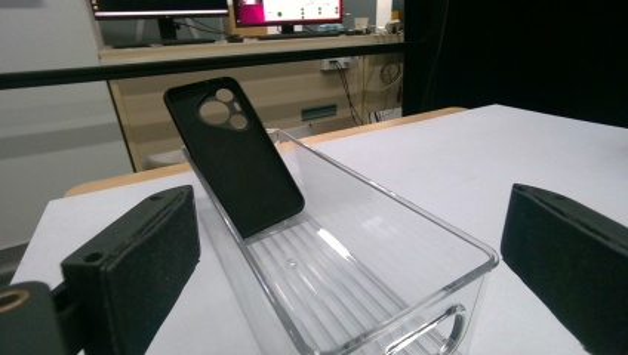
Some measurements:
The phone case at x=234, y=154 measures 77 mm across.
The scene depth at the phone case at x=234, y=154 is 311 mm.
